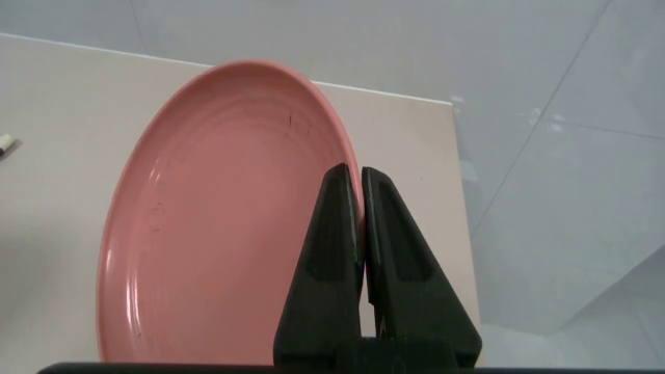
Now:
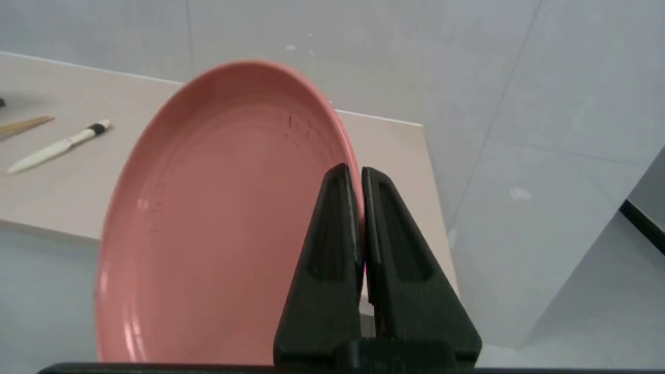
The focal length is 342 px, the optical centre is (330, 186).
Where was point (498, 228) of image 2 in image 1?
[536, 218]
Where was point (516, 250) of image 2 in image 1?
[556, 241]
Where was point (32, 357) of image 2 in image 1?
out of view
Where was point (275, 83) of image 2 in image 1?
moved
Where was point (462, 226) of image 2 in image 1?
[491, 216]
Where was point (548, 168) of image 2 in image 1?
[617, 152]
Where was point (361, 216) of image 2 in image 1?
on the gripper
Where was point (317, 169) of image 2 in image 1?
moved
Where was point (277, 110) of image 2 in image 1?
moved
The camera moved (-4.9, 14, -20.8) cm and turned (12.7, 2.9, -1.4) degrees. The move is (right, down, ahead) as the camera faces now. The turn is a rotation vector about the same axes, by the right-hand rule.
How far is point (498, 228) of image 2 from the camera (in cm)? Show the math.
In image 1: (536, 218)
Lens distortion: small
Without the rotation = (536, 218) rotated by (-12.7, -2.9, 1.4) degrees = (520, 300)
Disparity in y = 300 − 228 = 72 px
Pixels from centre = 300 − 186 = 114 px
Depth = (focal length × move down − pixels from centre × move ahead) / disparity = (342 × 14 − 114 × (-20.8)) / 72 = (4788 − (-2371.2)) / 72 = 7159.2 / 72 = 99.4 cm
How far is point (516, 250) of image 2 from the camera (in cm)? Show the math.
In image 1: (556, 241)
Lens distortion: small
Without the rotation = (556, 241) rotated by (-12.7, -2.9, 1.4) degrees = (543, 325)
Disparity in y = 325 − 250 = 75 px
Pixels from centre = 325 − 186 = 139 px
Depth = (focal length × move down − pixels from centre × move ahead) / disparity = (342 × 14 − 139 × (-20.8)) / 75 = (4788 − (-2891.2)) / 75 = 7679.2 / 75 = 102.4 cm
